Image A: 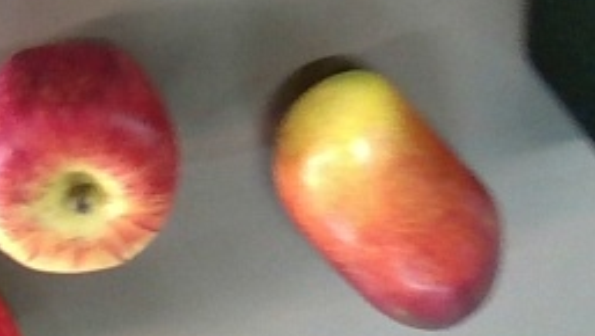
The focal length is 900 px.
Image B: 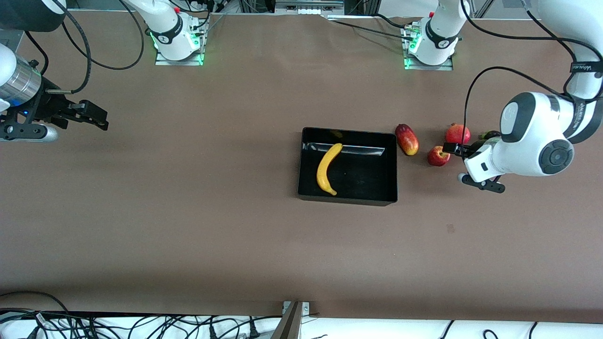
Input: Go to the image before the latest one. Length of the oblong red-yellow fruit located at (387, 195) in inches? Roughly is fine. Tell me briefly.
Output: At full length, the oblong red-yellow fruit located at (387, 195) measures close to 4 inches.
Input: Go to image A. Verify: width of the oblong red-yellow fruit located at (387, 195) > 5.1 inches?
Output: No
